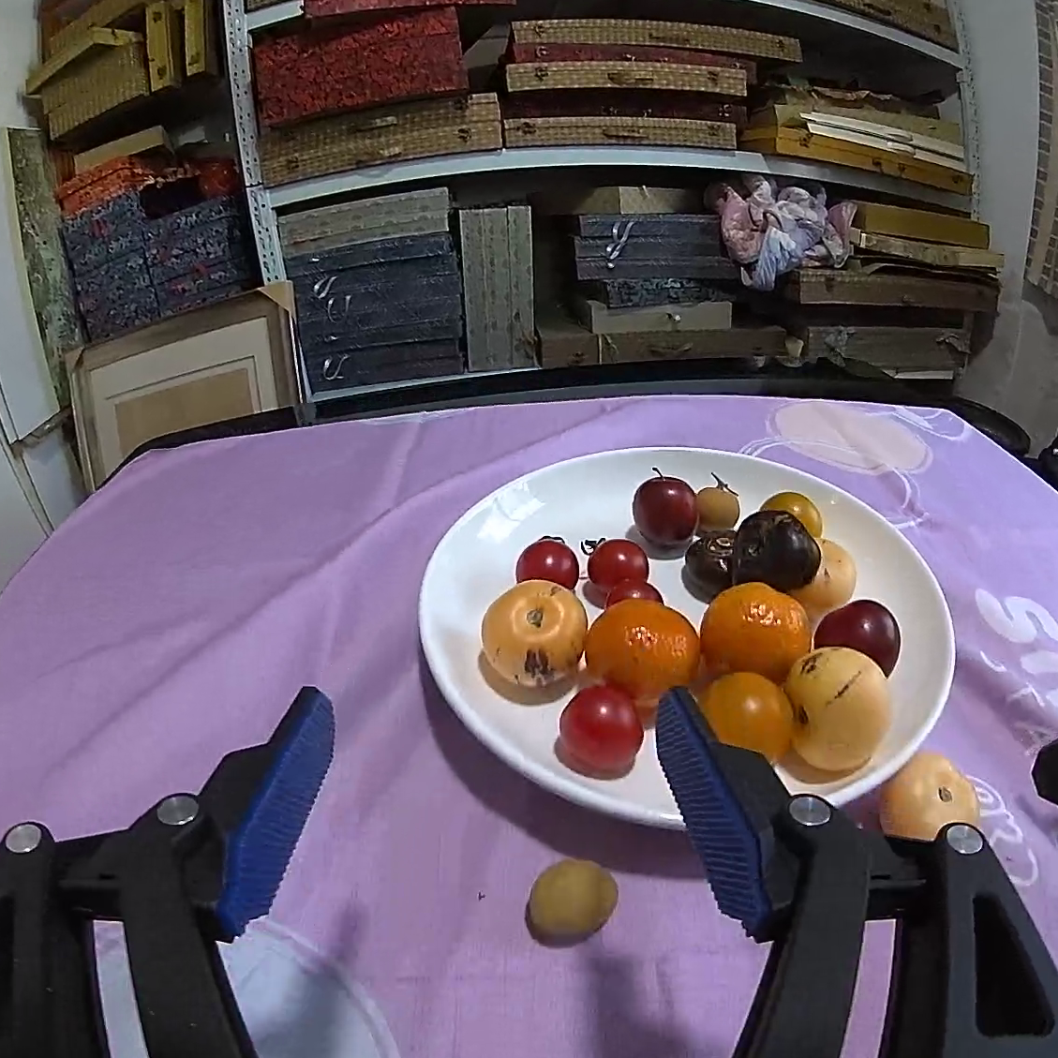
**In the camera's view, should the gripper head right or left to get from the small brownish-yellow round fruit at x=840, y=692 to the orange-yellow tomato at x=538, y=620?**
Left

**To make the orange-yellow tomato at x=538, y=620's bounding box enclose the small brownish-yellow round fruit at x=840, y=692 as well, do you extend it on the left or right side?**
Right

